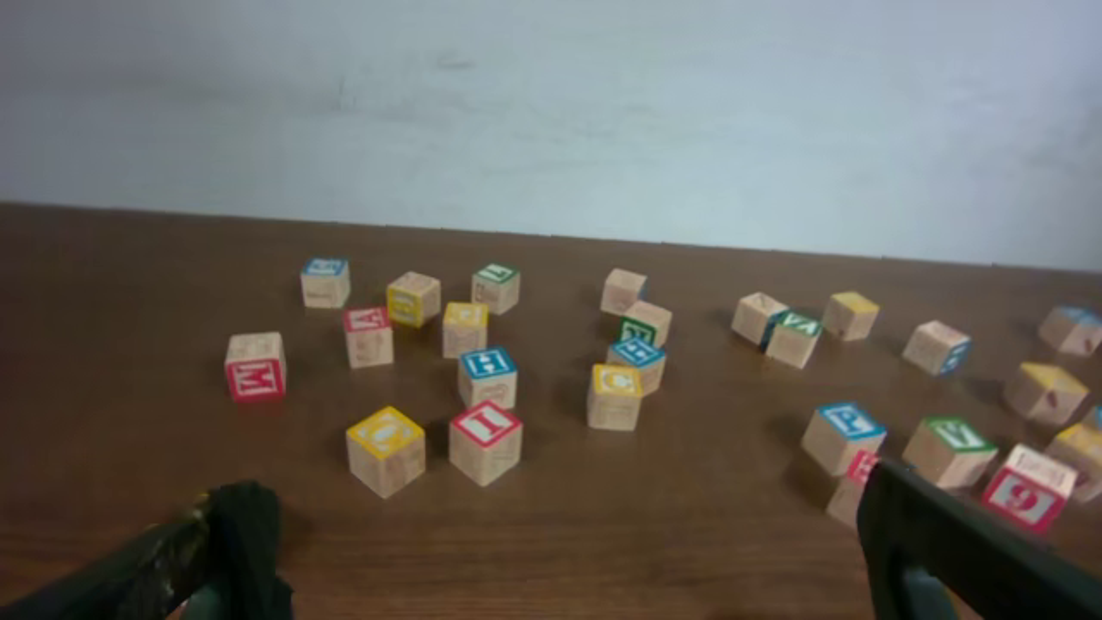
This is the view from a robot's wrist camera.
Prompt: What width must the gripper clear to close on the wooden cube at pixel (488, 429)?
Response: 4.4 centimetres

Prompt: So how far away from us is the wooden cube at pixel (488, 429) in this picture?
Response: 31.1 centimetres

